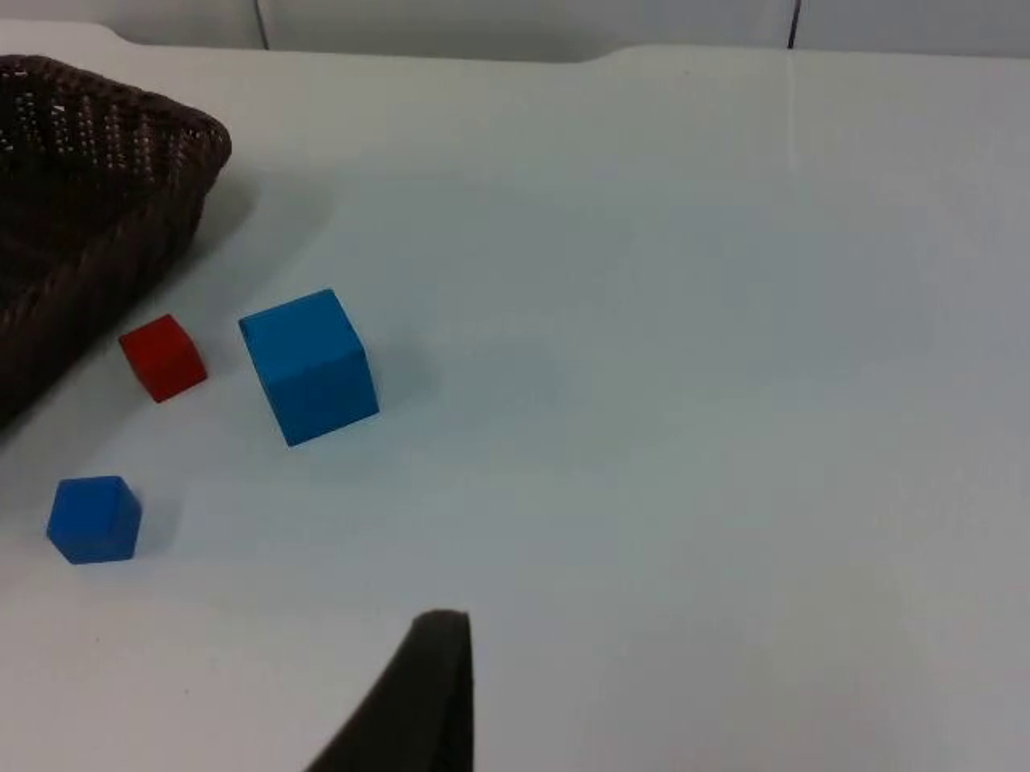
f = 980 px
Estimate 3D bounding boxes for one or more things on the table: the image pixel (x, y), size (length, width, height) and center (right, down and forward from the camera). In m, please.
1. small blue cube: [92, 520]; [0.031, 0.030, 0.027]; [-0.189, 0.063, 0.448] m
2. small blue cube: [309, 362]; [0.050, 0.048, 0.049]; [-0.103, -0.007, 0.492] m
3. red cube: [160, 353]; [0.031, 0.027, 0.028]; [-0.183, -0.012, 0.515] m

